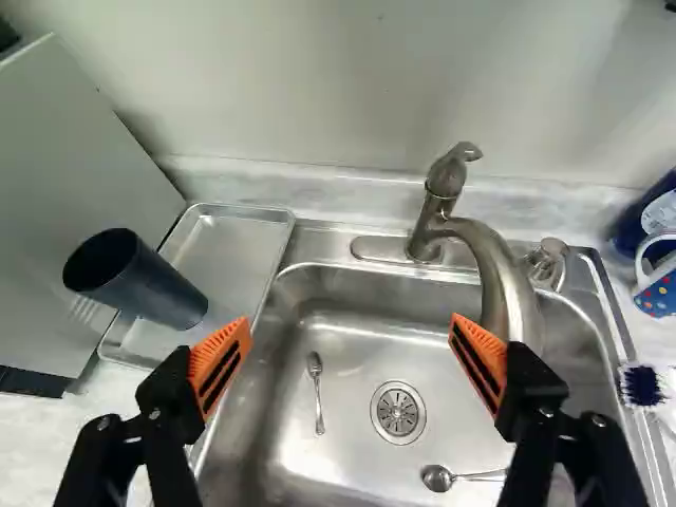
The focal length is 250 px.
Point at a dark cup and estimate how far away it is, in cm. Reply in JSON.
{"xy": [125, 287], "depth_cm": 28.6}
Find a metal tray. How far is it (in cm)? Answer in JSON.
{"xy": [226, 247], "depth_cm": 50.1}
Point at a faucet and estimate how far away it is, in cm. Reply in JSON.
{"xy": [510, 312], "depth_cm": 20.4}
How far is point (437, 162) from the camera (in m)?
0.308
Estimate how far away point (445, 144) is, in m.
0.394
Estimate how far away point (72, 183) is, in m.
0.317
